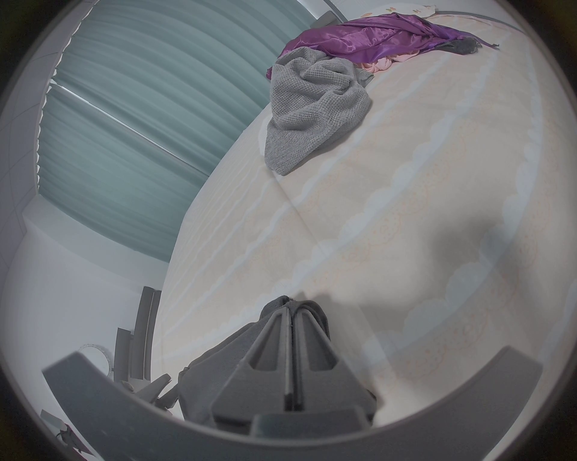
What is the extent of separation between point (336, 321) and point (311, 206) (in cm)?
10.5

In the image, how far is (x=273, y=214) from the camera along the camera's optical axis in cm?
19.4

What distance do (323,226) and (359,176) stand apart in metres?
0.06

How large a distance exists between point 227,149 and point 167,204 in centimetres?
91.0

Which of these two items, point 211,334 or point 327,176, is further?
point 211,334

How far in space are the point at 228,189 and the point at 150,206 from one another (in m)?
1.69

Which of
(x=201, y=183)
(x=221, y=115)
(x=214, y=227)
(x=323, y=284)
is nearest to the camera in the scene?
(x=323, y=284)

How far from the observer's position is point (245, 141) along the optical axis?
25.06 inches

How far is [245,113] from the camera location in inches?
42.45

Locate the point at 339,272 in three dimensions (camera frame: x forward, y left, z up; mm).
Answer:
(106, -37, -30)

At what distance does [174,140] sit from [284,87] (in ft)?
4.80

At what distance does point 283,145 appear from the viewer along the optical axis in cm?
20.1

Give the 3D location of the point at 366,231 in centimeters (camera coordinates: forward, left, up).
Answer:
(10.4, -5.6, -0.1)

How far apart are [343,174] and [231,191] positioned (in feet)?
1.08

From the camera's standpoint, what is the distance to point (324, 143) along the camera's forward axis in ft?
0.56

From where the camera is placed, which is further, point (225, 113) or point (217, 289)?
point (225, 113)

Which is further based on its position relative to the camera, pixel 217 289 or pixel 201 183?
pixel 201 183

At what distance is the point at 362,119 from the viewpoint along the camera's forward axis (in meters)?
0.15

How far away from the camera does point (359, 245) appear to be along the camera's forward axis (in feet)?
0.34

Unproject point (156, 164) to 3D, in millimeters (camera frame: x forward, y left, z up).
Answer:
(1123, 1246, 633)

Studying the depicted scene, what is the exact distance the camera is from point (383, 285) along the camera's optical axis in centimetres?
8.2

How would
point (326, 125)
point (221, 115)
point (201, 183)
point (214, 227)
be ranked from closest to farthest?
point (326, 125), point (214, 227), point (221, 115), point (201, 183)

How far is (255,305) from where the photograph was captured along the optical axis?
15.1cm
